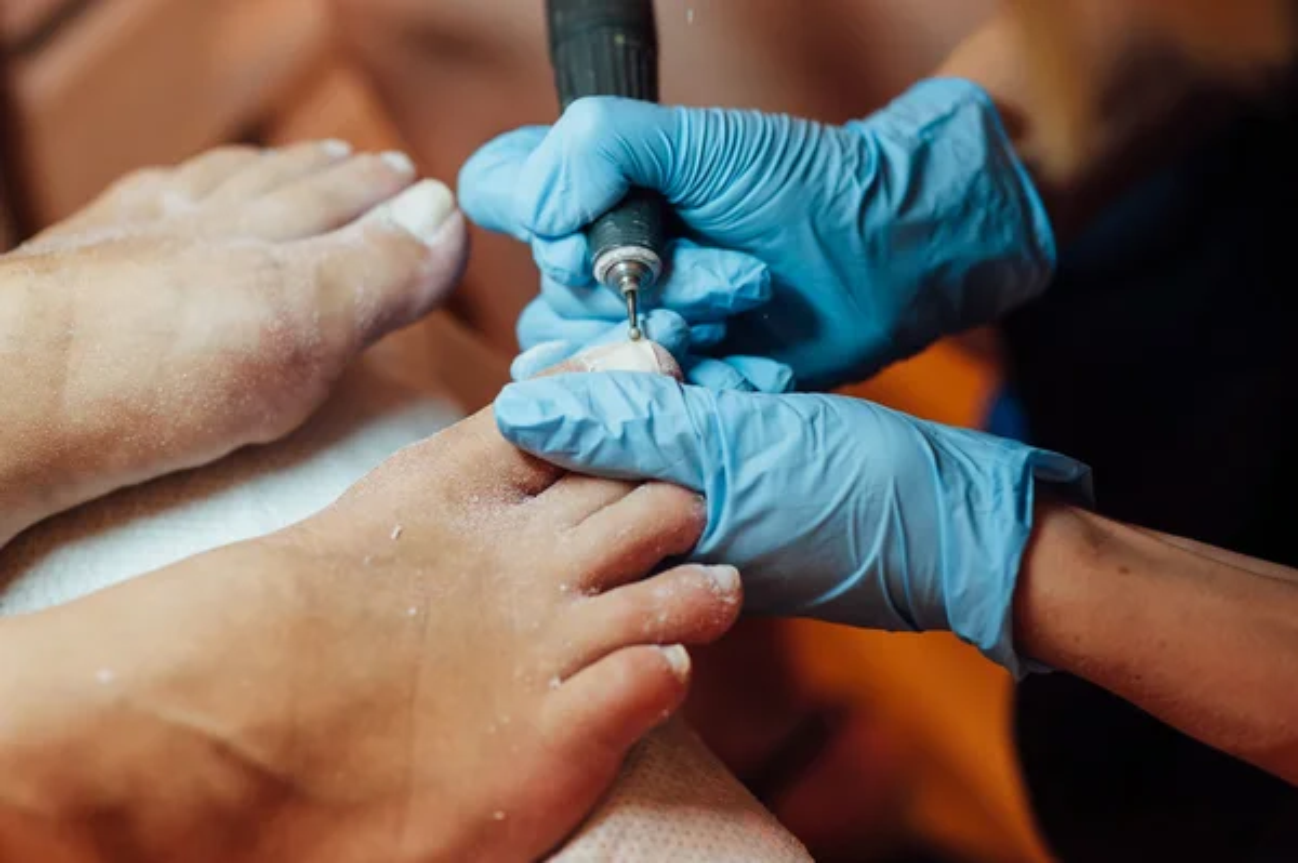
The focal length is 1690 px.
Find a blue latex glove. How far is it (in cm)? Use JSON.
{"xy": [816, 494], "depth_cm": 41.7}
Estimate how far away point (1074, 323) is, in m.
0.59
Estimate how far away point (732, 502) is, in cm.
41.8
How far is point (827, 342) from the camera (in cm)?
49.3
